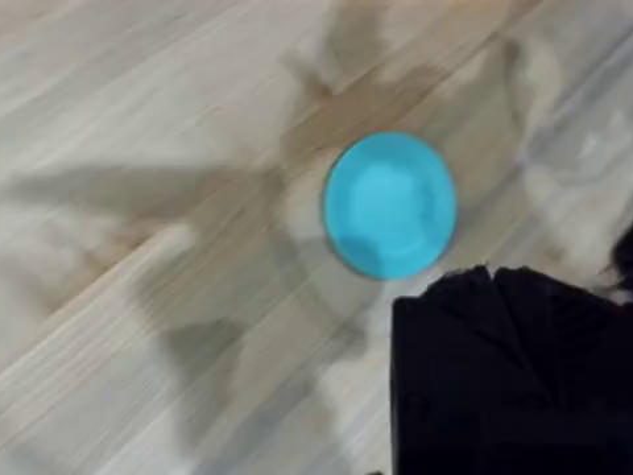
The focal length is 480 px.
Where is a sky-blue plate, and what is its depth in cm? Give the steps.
Location: (389, 195)
Opposite edges: (390, 132), (390, 277)
Size in the image = 277 - 132 = 145 px
Real size: about 11.5 cm
Depth = focal length * real size / size in the image = 480 * 11.5 / 145 = 38.1 cm
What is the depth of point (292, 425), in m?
0.36
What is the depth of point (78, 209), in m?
0.30
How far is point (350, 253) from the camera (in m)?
0.37
